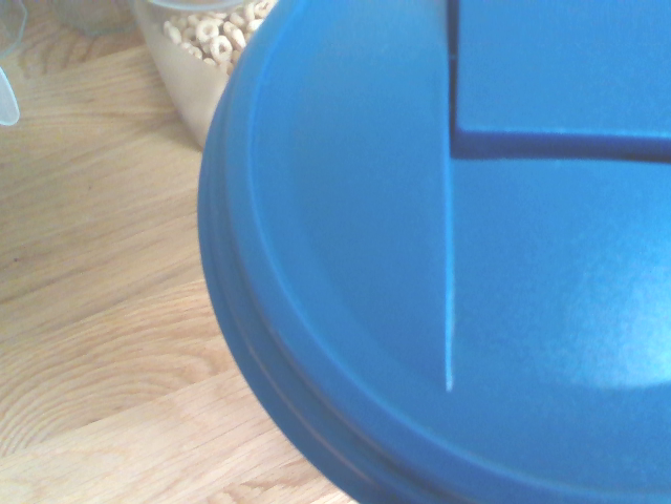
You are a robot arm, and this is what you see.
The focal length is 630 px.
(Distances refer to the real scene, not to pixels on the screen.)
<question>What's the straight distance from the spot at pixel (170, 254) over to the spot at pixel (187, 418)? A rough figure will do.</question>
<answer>roughly 8 cm</answer>
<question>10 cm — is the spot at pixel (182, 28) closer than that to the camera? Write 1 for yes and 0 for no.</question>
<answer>0</answer>
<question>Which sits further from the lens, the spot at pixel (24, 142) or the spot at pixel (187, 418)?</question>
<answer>the spot at pixel (24, 142)</answer>
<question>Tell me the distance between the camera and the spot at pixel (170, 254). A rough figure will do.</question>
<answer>About 32 cm from the camera.</answer>
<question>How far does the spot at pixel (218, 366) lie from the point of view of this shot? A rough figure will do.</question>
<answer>It's roughly 30 cm from the lens.</answer>
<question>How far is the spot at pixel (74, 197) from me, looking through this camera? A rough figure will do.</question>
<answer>It's roughly 33 cm from the lens.</answer>
